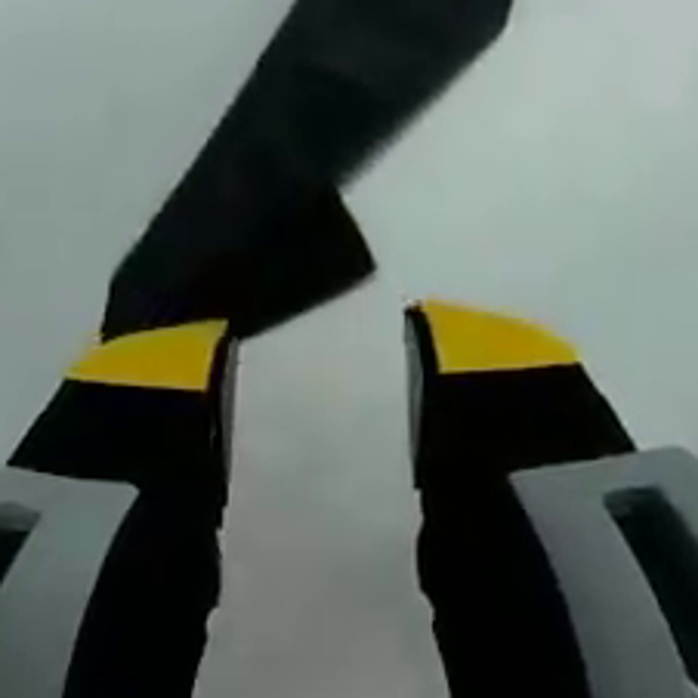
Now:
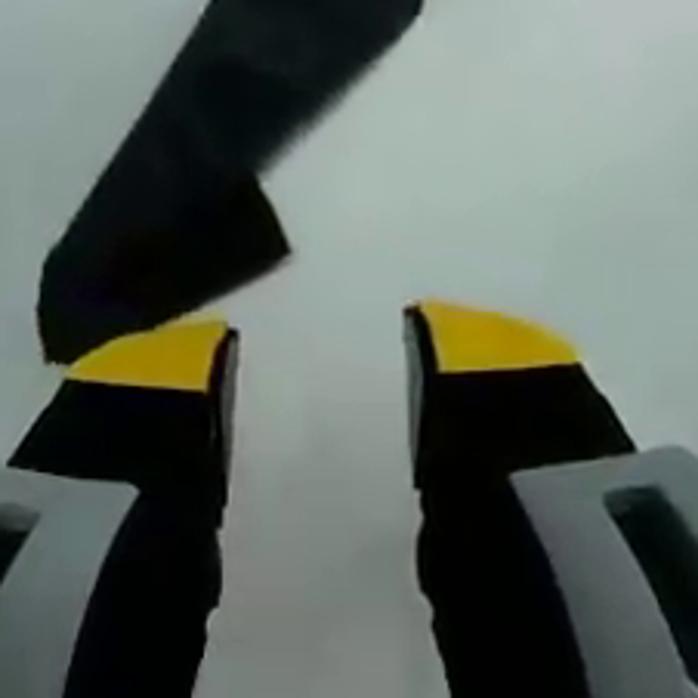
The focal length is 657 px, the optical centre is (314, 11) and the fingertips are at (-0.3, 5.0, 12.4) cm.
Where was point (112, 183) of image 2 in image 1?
[188, 192]
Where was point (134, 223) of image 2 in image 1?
[211, 236]
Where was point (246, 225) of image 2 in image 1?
[330, 240]
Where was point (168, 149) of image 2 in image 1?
[247, 161]
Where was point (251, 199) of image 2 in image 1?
[333, 213]
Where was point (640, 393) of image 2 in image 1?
out of view
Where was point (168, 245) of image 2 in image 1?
[250, 260]
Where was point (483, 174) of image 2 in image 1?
[565, 190]
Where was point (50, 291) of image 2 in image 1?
[118, 306]
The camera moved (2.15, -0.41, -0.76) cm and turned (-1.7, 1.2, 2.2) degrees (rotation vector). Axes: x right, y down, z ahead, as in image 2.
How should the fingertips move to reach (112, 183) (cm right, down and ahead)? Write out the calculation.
Same point in image 1: (188, 192)
Lens distortion: too large to triangulate
Estimated depth ≈ 18.0 cm
Right of the camera ≈ -5.9 cm
Down from the camera ≈ 5.0 cm
From the fingertips = (right, down, depth) - fingertips = (-5.9, 5.0, 18.0) - (-0.3, 5.0, 12.4) = (-5.6, 0.0, 5.6) cm
Between the fingers? no
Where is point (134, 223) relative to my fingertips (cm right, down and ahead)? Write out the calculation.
Same point in image 1: (211, 236)
Lens distortion: too large to triangulate
Estimated depth ≈ 17.6 cm
Right of the camera ≈ -5.1 cm
Down from the camera ≈ 6.1 cm
From the fingertips = (right, down, depth) - fingertips = (-5.1, 6.1, 17.6) - (-0.3, 5.0, 12.4) = (-4.8, 1.1, 5.2) cm
Between the fingers? no
